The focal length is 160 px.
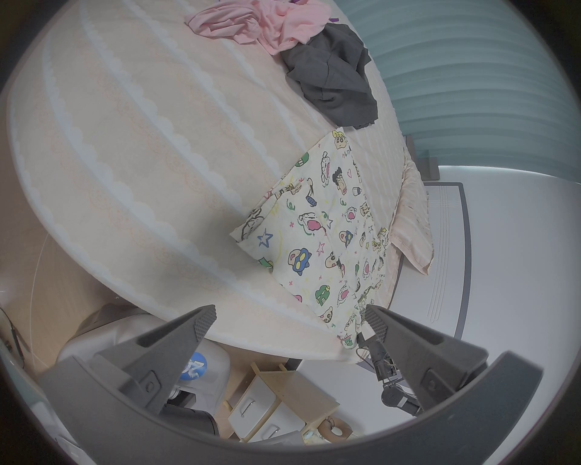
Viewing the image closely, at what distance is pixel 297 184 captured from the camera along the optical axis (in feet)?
0.768

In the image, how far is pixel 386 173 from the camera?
56.5 cm

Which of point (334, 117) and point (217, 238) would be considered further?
point (334, 117)

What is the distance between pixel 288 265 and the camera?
0.765 ft

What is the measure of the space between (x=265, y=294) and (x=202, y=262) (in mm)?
104

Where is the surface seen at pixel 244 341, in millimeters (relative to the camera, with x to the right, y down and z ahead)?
(-69, 169, 208)

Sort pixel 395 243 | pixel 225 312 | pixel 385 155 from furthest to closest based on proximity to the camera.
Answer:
1. pixel 395 243
2. pixel 385 155
3. pixel 225 312

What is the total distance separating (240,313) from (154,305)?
11.0cm

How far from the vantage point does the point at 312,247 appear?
26.0cm

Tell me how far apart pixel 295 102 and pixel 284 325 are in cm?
39.3

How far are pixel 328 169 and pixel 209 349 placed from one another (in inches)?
21.46

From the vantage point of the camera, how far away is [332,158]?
29.3 cm

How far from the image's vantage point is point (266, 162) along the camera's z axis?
20.5 centimetres

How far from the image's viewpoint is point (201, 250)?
0.159 metres

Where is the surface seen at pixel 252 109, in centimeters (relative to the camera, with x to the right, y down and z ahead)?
(-5.1, -17.0, 17.9)

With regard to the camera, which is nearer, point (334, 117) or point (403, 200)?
point (334, 117)

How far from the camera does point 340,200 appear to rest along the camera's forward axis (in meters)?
0.331

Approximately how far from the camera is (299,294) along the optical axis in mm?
266

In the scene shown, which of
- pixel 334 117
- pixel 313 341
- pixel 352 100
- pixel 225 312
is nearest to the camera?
pixel 225 312

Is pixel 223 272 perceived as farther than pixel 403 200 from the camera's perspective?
No

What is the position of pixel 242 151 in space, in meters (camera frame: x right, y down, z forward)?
(-0.060, -0.103, 0.181)

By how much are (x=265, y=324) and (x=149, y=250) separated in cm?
19.4

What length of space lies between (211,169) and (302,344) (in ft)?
1.200
